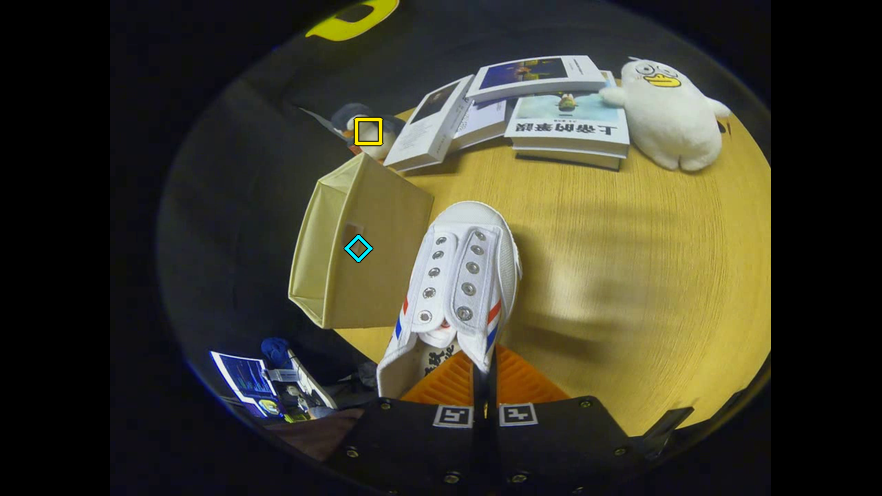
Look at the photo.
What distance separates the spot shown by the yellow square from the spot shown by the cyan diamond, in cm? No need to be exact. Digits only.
35
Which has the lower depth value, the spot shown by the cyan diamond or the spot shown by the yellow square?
spot shown by the cyan diamond
